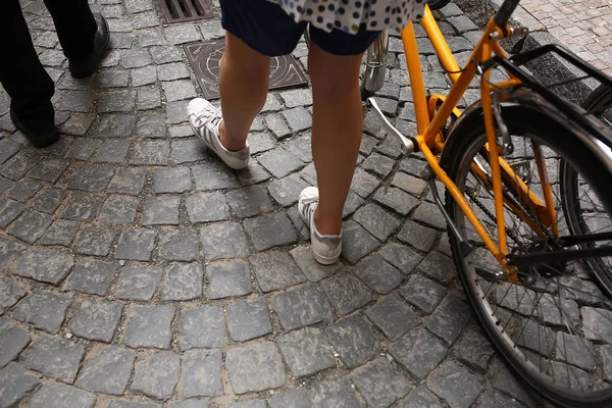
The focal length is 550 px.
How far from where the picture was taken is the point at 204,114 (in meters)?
2.60

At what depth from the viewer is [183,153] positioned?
2625 millimetres

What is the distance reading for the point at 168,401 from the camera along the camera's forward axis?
1835 millimetres

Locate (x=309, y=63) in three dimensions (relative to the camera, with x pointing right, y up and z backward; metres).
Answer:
(0.01, 0.44, -1.71)

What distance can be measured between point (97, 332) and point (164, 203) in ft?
2.10

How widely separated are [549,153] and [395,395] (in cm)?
124

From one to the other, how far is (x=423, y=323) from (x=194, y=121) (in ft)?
4.53

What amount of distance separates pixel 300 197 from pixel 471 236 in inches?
29.2

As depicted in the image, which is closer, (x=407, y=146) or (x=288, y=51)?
(x=288, y=51)

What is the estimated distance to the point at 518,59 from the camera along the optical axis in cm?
162

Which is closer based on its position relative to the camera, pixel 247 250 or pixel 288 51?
pixel 288 51

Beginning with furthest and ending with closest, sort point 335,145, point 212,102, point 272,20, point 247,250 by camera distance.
point 212,102
point 247,250
point 335,145
point 272,20

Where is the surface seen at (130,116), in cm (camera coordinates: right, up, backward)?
(-88, 44, -276)

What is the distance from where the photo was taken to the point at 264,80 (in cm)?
204

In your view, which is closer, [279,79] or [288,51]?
[288,51]

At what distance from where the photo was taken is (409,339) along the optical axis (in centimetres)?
204

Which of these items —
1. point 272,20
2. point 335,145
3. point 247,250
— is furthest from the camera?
point 247,250

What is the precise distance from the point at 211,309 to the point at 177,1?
2.20 metres

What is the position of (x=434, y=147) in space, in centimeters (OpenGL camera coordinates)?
(50, 22, -214)

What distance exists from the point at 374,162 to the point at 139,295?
4.02ft

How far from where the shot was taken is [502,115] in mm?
1631

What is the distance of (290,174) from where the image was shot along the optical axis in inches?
101

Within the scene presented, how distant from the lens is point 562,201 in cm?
217
